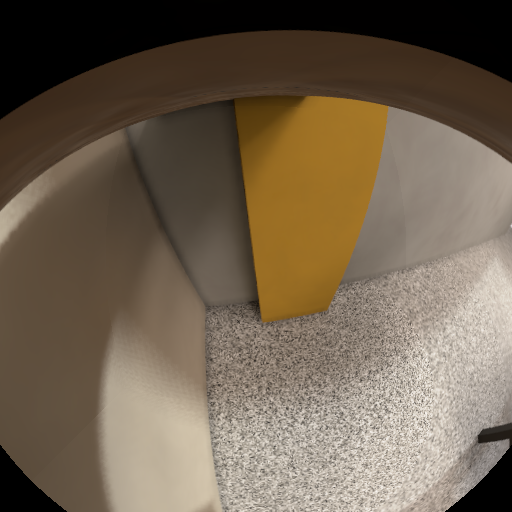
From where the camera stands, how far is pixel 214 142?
441mm

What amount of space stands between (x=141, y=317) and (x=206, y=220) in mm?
370

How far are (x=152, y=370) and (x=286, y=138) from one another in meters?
0.621

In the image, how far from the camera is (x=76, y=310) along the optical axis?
201 millimetres

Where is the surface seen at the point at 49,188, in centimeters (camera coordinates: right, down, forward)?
(-31.3, -10.2, 15.4)

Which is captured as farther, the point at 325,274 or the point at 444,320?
the point at 444,320

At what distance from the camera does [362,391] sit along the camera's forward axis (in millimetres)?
624

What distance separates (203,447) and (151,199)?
3.028ft

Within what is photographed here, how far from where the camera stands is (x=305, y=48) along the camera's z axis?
0.039 feet

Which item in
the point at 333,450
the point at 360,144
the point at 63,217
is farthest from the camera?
the point at 333,450

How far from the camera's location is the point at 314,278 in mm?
702

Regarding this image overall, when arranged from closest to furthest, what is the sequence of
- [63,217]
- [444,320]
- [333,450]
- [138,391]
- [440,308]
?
1. [63,217]
2. [138,391]
3. [333,450]
4. [444,320]
5. [440,308]

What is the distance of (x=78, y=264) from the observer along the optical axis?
224 millimetres

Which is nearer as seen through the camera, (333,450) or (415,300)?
(333,450)

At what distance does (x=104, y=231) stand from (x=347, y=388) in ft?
3.381

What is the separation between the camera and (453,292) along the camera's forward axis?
2.785 feet

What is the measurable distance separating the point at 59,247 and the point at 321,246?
25.36 inches

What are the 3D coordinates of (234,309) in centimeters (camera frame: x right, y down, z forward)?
(-11.6, 28.8, 99.9)

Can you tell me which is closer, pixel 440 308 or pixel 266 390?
pixel 266 390

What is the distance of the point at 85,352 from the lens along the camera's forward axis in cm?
19.4

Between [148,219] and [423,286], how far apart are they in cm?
155.7

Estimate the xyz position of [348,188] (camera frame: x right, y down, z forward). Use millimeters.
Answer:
(239, -174, 434)

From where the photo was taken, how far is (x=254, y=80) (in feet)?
0.139
